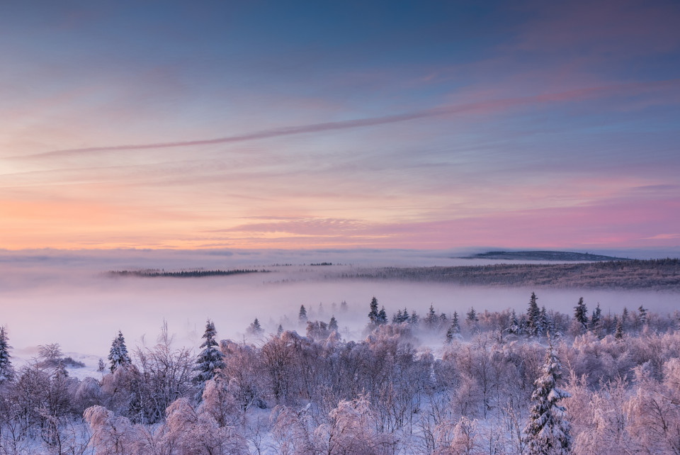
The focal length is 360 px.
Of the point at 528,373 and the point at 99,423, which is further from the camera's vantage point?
the point at 528,373

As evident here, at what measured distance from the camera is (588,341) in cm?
6506

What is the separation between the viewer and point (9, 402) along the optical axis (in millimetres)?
34656

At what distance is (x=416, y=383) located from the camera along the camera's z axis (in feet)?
190

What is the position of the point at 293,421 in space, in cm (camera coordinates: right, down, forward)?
(-241, 1007, 1883)

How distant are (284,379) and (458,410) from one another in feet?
79.1

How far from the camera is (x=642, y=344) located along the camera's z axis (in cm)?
6216

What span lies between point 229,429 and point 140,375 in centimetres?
2840

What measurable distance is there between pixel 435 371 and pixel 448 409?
11.7 meters

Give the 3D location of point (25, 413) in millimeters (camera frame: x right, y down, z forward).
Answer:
(-29846, 17665, 34406)

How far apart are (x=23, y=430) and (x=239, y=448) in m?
29.4

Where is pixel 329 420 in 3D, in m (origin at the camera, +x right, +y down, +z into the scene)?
(-0.58, 10.98, 20.59)

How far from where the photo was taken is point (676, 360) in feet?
94.2

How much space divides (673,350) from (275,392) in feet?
203

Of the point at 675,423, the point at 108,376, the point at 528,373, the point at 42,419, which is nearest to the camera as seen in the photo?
the point at 675,423

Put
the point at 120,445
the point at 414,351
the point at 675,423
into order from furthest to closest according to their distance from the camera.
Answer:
the point at 414,351 > the point at 675,423 > the point at 120,445

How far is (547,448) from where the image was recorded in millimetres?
21703

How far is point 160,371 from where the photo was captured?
36.8 m

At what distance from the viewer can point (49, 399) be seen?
3325 cm

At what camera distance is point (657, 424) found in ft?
73.4

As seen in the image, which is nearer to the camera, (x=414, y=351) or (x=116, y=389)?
(x=116, y=389)

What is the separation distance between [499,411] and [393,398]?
1669 cm

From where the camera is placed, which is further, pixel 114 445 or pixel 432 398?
pixel 432 398
